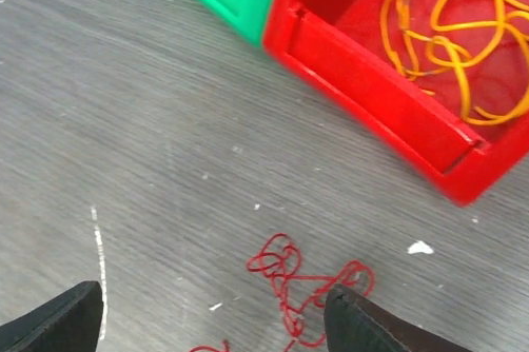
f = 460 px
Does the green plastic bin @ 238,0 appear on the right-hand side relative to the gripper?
yes
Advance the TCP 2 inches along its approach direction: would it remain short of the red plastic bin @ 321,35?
yes
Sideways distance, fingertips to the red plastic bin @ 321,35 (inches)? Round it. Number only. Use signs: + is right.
+2
